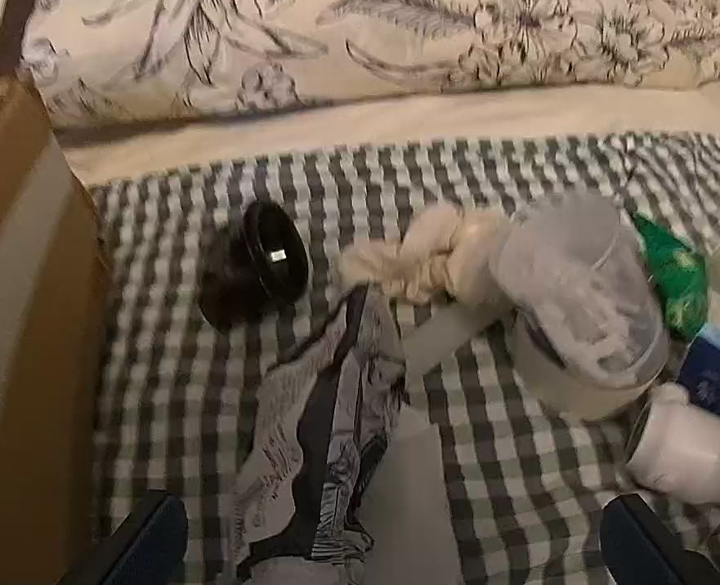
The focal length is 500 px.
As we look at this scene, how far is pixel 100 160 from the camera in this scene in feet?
1.41

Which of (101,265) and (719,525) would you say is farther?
(101,265)

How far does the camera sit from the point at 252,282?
271 mm

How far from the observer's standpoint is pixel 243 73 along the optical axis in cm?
38.9

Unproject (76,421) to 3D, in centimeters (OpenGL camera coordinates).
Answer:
(-14.1, -5.9, -21.5)

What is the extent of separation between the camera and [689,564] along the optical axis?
0.213 ft

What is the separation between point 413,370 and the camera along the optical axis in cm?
24.7

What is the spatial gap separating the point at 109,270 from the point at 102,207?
8.6 cm

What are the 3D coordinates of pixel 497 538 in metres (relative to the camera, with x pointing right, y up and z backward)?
(0.056, -0.101, -0.185)

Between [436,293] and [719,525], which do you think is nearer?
[719,525]

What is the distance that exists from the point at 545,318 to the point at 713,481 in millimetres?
109

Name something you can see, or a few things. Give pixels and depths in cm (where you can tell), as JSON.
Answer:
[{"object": "white bottle", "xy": [707, 460], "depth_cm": 17.0}, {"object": "white sheet", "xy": [413, 529], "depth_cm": 18.4}, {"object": "crumpled printed bag", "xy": [323, 439], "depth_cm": 14.6}, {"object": "clear cup", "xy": [584, 292]}, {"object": "knotted rope", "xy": [413, 260]}]

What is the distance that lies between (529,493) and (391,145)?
0.28m

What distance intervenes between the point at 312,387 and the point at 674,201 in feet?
1.01

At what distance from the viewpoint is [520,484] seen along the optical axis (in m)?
0.21

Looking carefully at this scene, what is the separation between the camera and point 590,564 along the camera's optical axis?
6.78 inches

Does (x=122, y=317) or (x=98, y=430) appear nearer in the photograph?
(x=98, y=430)

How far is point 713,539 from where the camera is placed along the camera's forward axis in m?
0.17
